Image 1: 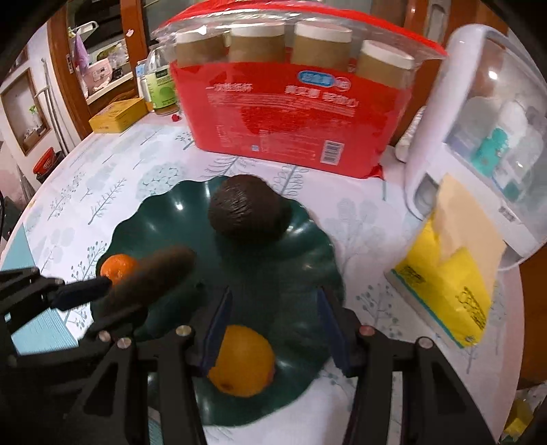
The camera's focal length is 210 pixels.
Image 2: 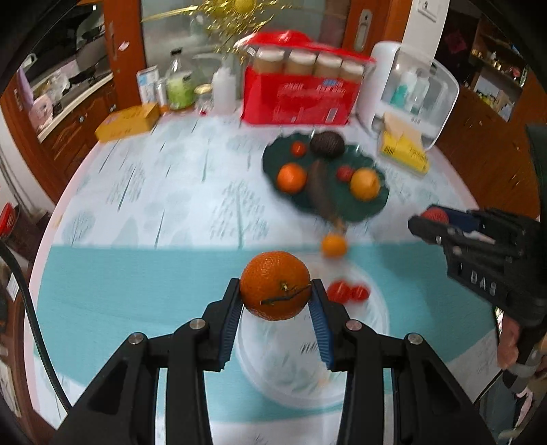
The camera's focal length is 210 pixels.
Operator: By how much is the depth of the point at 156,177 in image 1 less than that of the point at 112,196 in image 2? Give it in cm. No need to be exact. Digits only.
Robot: 5
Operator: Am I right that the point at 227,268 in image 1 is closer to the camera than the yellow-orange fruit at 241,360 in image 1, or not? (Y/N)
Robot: N
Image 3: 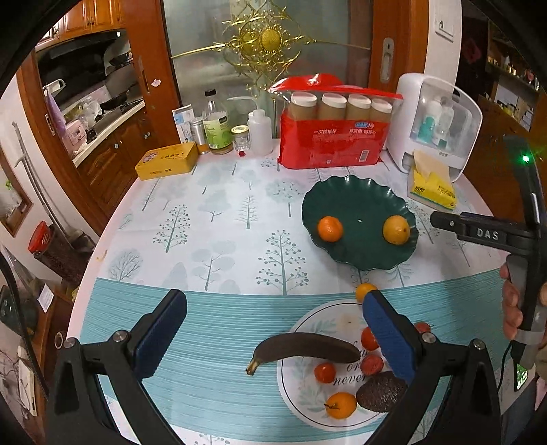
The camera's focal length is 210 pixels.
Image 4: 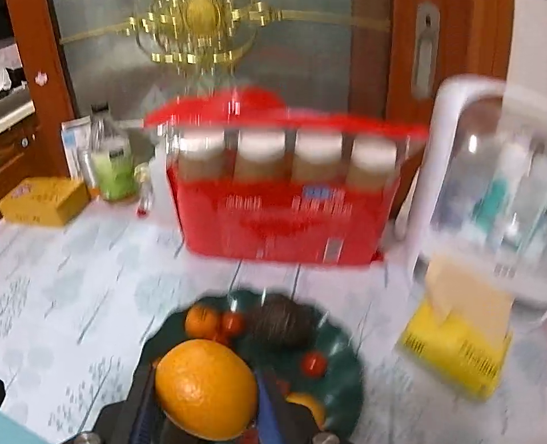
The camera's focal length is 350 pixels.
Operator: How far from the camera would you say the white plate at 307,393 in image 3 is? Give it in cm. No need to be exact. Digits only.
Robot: 22
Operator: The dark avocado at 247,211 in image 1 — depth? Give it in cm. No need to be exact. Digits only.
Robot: 16
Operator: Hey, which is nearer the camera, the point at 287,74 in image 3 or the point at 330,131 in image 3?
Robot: point at 330,131 in image 3
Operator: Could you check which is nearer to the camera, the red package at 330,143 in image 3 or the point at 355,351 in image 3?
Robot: point at 355,351 in image 3
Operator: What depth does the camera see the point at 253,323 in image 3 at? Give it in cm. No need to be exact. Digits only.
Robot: 29
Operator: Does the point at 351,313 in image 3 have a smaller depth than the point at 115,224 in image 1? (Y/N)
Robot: N
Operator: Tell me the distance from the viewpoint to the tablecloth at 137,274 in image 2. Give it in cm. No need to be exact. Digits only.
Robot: 25
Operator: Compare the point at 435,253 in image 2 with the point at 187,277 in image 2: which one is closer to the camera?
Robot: point at 187,277 in image 2
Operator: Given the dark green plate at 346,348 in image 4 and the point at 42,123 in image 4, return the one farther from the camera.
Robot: point at 42,123 in image 4
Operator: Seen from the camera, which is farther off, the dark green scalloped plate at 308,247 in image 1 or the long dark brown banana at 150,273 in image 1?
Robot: dark green scalloped plate
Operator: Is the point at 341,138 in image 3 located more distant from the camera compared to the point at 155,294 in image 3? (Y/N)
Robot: Y
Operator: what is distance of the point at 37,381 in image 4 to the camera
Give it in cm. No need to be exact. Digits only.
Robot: 31
